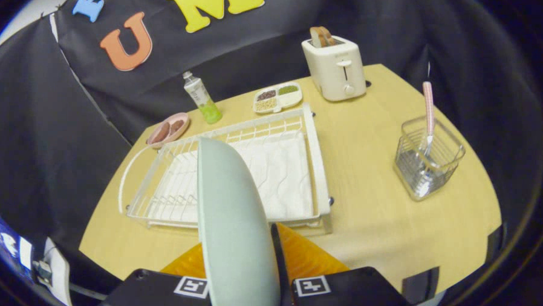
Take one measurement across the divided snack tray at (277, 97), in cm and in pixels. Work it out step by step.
Actual size ≈ 18.0 cm
Edge pixels: (252, 105), (302, 92)
Size in the image = sqrt((302 - 252)^2 + (105 - 92)^2) = 52 px
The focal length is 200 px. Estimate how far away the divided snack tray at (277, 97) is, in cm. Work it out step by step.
Distance = focal length * actual size / size in the image = 200 * 18.0 / 52 = 69.2 cm
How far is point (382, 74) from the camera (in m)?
0.558
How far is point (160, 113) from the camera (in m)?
0.973
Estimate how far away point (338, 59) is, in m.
0.398
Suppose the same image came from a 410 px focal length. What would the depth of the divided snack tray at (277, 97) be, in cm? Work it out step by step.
Distance = focal length * actual size / size in the image = 410 * 18.0 / 52 = 141.9 cm
